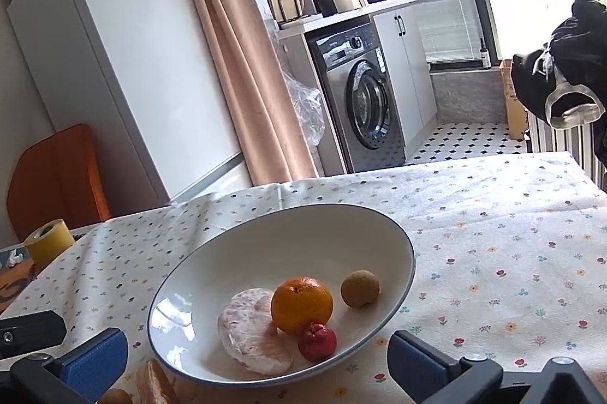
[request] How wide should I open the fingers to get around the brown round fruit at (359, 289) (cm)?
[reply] 2.8
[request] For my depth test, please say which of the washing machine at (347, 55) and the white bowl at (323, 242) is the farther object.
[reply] washing machine
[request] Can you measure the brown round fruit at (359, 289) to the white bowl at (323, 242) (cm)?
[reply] 8.5
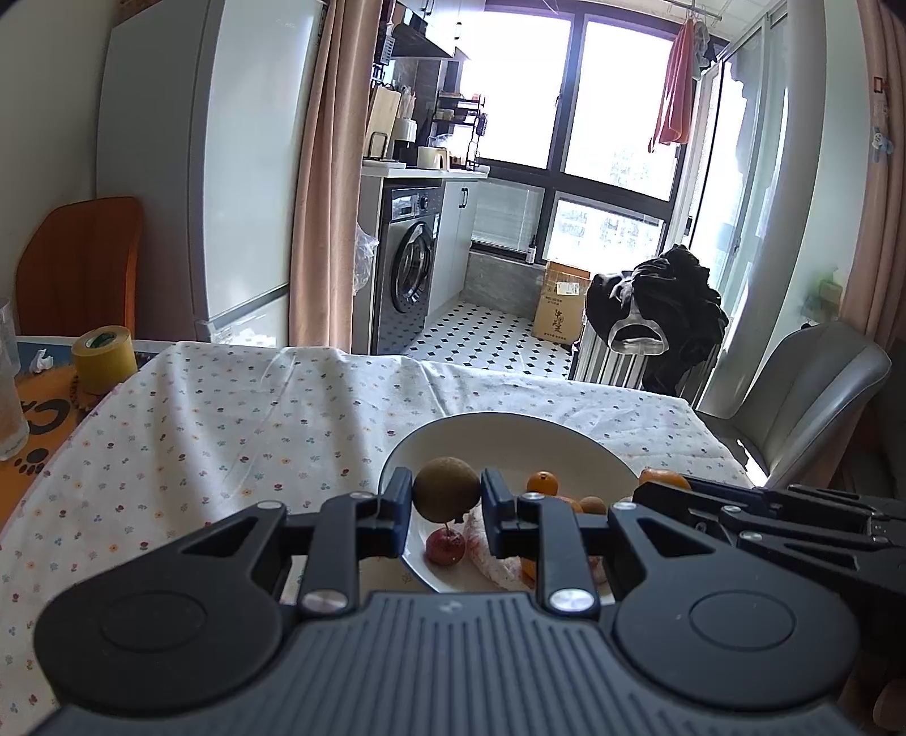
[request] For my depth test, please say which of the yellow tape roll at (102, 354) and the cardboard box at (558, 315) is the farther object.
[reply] cardboard box
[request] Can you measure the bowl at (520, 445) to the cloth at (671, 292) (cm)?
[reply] 96.4
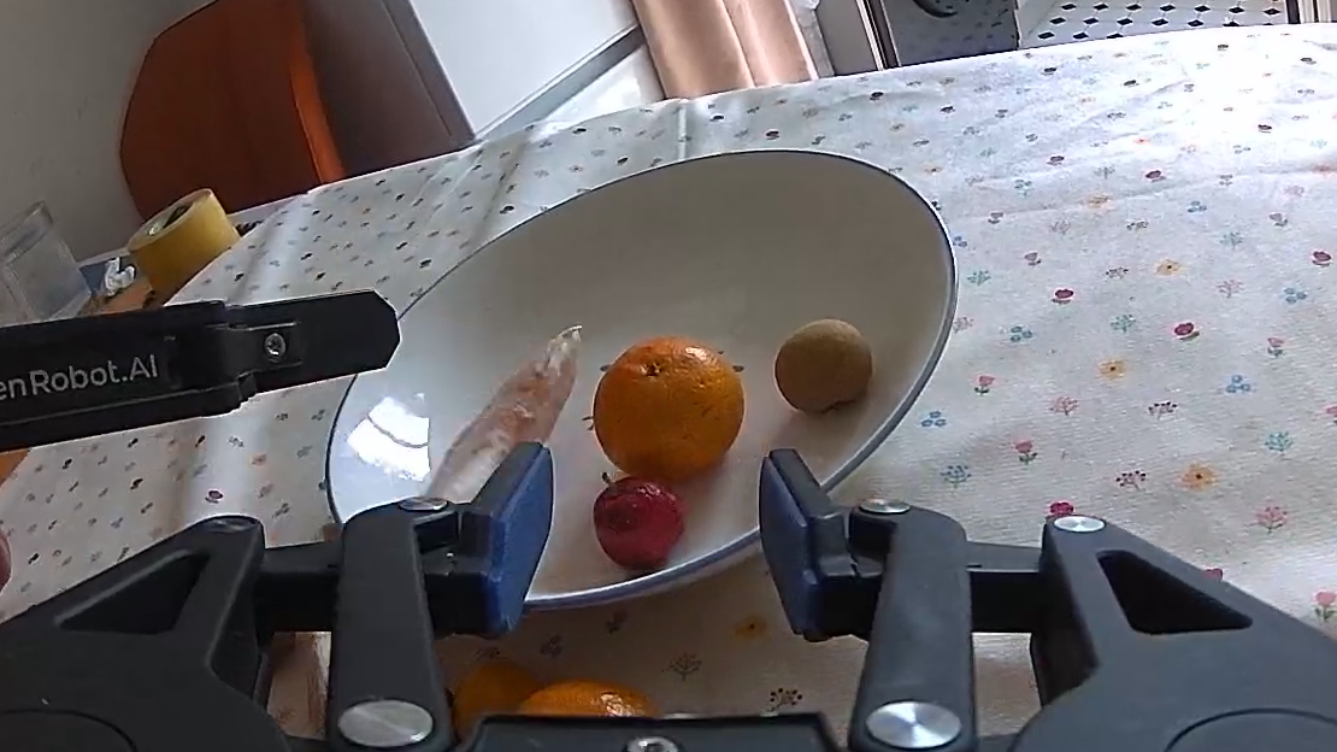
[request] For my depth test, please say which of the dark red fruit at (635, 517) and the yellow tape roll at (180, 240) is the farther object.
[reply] yellow tape roll
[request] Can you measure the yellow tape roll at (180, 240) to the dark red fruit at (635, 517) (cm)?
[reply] 49.1
